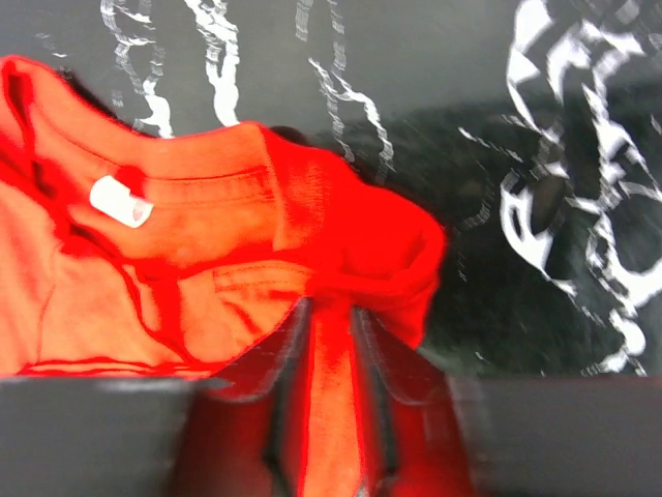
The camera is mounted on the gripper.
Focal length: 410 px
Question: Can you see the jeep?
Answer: Nope

